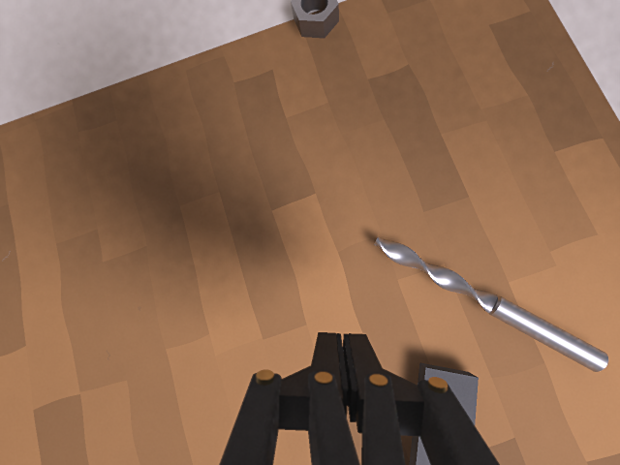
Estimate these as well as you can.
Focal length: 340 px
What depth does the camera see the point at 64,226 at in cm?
20.6
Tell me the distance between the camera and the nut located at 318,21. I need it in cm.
20.1
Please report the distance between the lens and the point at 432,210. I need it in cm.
18.7
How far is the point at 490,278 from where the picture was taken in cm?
17.7
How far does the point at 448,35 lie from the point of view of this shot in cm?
20.6
